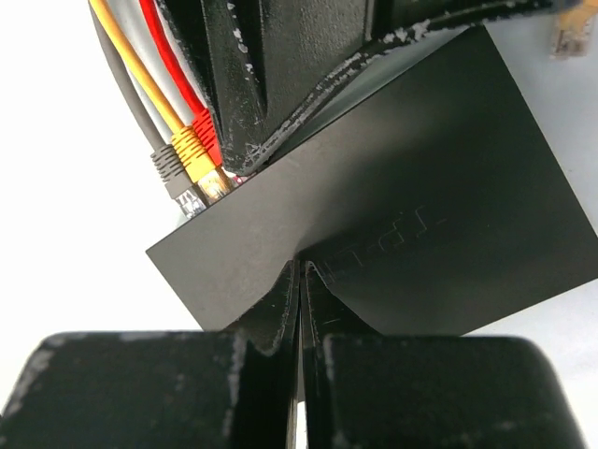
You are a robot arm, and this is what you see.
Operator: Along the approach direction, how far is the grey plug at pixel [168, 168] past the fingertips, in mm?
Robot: Approximately 40 millimetres.
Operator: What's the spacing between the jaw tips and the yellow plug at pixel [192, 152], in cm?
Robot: Approximately 6.7 centimetres.
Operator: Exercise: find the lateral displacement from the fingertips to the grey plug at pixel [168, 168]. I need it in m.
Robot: Left 0.058 metres.
